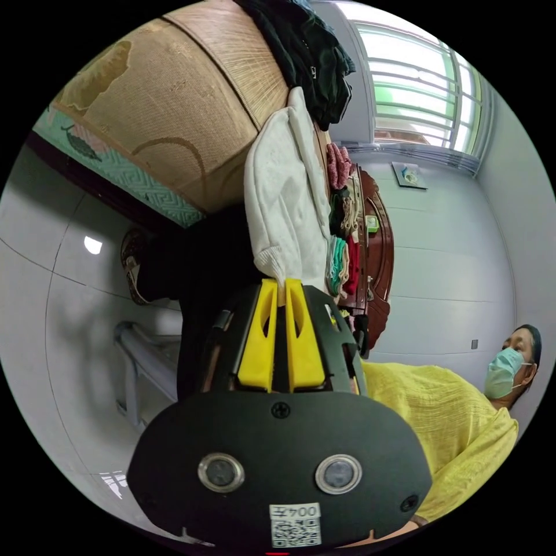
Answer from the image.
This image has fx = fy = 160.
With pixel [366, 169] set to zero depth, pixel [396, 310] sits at -48.5cm.
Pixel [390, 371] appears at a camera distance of 29.8cm.
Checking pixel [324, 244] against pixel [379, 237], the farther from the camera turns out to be pixel [379, 237].
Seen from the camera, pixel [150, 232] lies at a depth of 59.3cm.
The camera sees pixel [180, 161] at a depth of 20.6cm.
